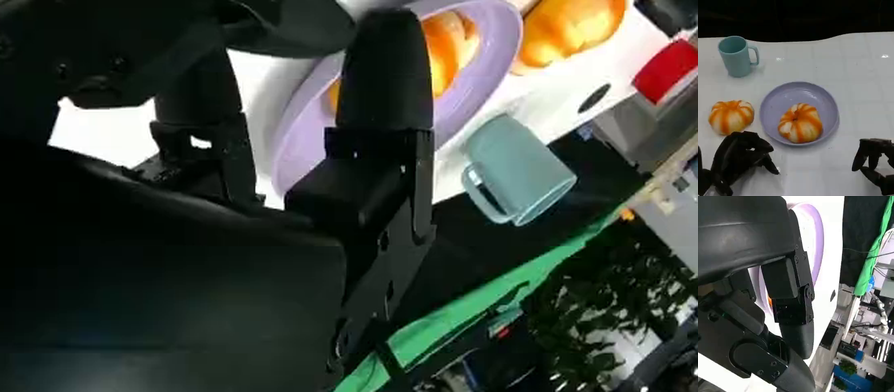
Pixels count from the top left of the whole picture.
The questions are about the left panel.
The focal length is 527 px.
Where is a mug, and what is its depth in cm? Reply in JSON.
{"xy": [518, 172], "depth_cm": 51.0}
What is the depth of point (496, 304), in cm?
118.1
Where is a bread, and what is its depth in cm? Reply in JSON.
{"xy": [445, 51], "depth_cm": 28.2}
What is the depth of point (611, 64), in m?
0.636
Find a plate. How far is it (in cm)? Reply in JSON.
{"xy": [478, 83], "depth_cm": 40.2}
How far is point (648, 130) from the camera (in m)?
2.004
